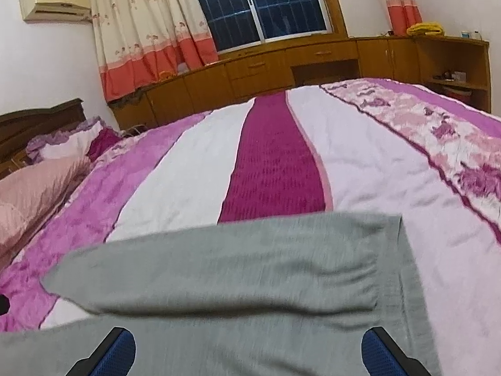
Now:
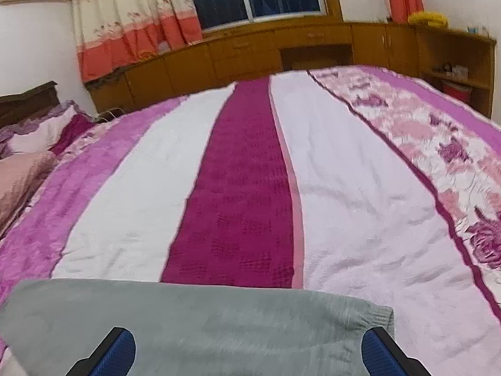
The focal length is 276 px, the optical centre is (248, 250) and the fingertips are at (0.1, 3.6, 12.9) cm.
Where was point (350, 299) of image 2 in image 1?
[369, 212]
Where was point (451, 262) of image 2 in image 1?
[442, 191]
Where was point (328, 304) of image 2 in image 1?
[354, 216]
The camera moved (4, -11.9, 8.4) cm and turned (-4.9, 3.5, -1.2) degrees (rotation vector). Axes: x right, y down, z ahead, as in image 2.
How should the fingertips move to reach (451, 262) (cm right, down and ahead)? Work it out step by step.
Match in image 1: (442, 191)
Lens distortion: too large to triangulate
Depth ≈ 24.7 cm
Right of the camera ≈ 22.6 cm
Down from the camera ≈ 1.3 cm
Offset = (right, down, depth) − fingertips = (22.6, 1.3, 24.7) − (0.1, 3.6, 12.9) = (22.5, -2.3, 11.8) cm
Between the fingers? no
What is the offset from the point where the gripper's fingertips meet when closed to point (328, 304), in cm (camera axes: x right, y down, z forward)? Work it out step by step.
Match in image 1: (354, 216)
Lens distortion: small
Without the rotation = (354, 216) rotated by (4.9, -3.5, 1.2) degrees = (337, 195)
Shift in y = 195 − 304 = -109 px
Pixels from centre = 195 − 250 = -55 px
Depth = (focal length × move down − pixels from centre × move ahead) ÷ shift = (276 × (-11.9) − (-55) × 8.4) ÷ (-109) = (-3284.4 − (-462)) ÷ (-109) = -2822.4 ÷ (-109) = 25.9 cm
Right of the camera ≈ 7.8 cm
Down from the camera ≈ 5.3 cm
Offset = (right, down, depth) − fingertips = (7.8, 5.3, 25.9) − (0.1, 3.6, 12.9) = (7.7, 1.7, 13.0) cm
Between the fingers? no
